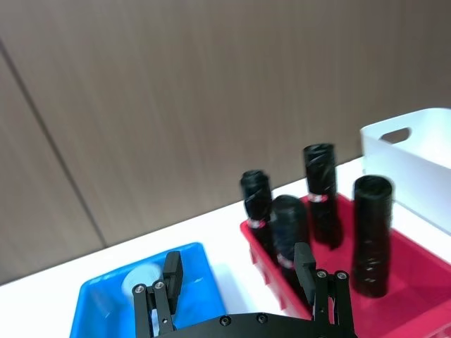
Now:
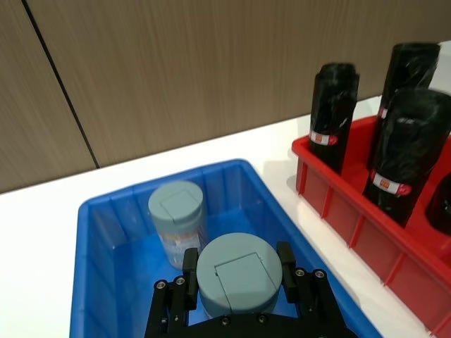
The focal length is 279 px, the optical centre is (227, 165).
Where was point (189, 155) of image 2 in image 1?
[177, 233]
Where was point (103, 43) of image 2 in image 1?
[105, 160]
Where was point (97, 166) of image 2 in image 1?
[104, 246]
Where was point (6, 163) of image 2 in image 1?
[39, 249]
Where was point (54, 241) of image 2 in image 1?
[68, 311]
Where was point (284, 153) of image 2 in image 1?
hidden
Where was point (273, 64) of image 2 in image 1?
[238, 154]
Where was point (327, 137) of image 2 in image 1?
[257, 222]
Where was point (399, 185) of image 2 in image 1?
[291, 262]
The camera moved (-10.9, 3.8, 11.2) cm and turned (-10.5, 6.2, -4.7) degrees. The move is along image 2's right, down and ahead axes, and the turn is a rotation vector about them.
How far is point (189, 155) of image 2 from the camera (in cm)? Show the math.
In image 1: (177, 233)
Lens distortion: small
Corrected for the turn = (177, 233) rotated by (10.5, -6.2, 4.7) degrees = (143, 176)
Disparity in x = 143 - 189 = -46 px
Pixels from centre = 143 - 227 = -84 px
Depth = (focal length × move right - pixels from centre × move ahead) / disparity = (279 × (-10.9) - (-84) × 11.2) / (-46) = (-3041.1 - (-940.8)) / (-46) = -2100.3 / (-46) = 45.7 cm
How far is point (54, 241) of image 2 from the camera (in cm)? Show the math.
In image 1: (68, 311)
Lens distortion: small
Corrected for the turn = (68, 311) rotated by (10.5, -6.2, 4.7) degrees = (29, 244)
Disparity in x = 29 - 54 = -25 px
Pixels from centre = 29 - 227 = -198 px
Depth = (focal length × move right - pixels from centre × move ahead) / disparity = (279 × (-10.9) - (-198) × 11.2) / (-25) = (-3041.1 - (-2217.6)) / (-25) = -823.5 / (-25) = 32.9 cm
